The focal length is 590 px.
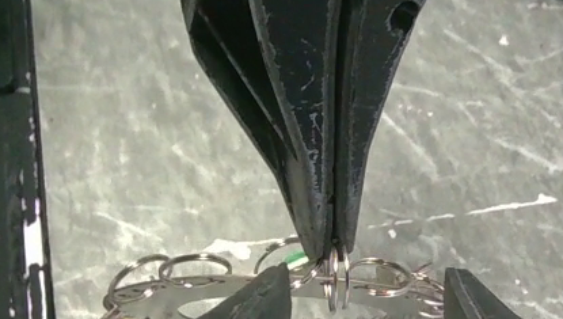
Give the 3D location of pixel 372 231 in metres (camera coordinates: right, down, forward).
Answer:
(0.076, 0.060, 0.484)

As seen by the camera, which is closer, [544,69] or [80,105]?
[80,105]

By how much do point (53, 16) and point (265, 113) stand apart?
1.269 feet

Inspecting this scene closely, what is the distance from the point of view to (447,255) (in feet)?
1.594

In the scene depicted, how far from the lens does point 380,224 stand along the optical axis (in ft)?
1.603

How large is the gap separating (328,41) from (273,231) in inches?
13.50

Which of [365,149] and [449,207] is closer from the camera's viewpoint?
[365,149]

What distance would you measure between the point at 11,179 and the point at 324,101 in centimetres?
36.6

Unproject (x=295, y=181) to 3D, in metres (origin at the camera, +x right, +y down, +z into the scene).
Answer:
(0.005, 0.007, 0.177)

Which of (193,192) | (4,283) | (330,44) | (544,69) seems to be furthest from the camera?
(544,69)

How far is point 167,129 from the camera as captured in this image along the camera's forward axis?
493 mm

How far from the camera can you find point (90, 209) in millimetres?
456

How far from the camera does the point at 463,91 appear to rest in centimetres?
56.1

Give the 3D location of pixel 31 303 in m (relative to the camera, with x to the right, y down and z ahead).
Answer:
(-0.164, 0.097, 0.421)

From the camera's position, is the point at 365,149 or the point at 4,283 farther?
the point at 4,283

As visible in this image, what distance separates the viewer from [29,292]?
42.4cm

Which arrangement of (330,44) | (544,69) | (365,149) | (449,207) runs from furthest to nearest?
1. (544,69)
2. (449,207)
3. (365,149)
4. (330,44)

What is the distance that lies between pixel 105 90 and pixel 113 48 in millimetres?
40

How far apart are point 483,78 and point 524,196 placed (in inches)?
5.06

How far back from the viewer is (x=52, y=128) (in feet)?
1.565

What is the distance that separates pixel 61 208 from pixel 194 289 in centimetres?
28.4

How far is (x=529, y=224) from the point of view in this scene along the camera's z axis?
1.681 ft

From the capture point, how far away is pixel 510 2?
62.4cm
